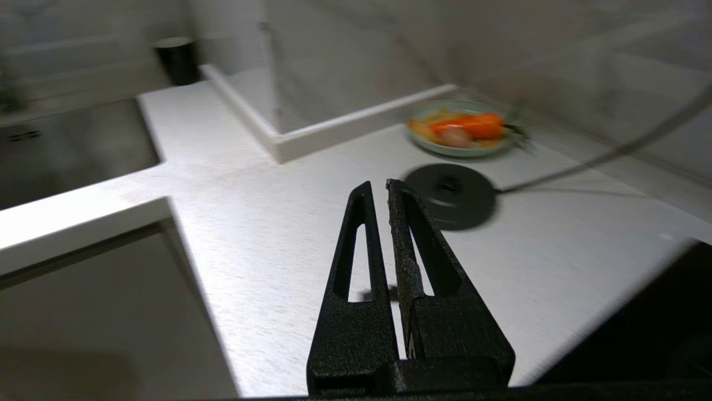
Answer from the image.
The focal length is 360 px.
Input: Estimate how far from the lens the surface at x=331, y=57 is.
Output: approximately 55.8 centimeters
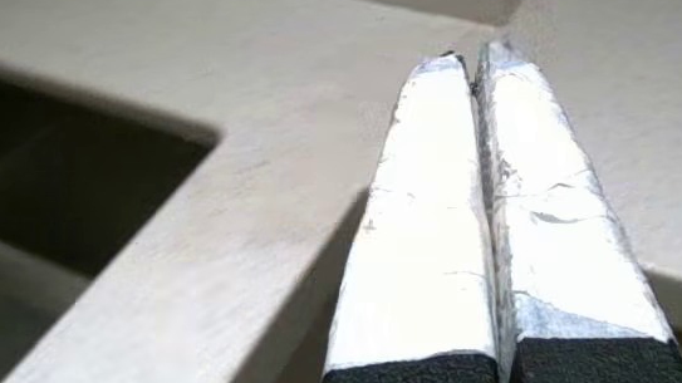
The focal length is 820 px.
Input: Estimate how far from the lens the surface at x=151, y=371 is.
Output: approximately 38.2 centimeters
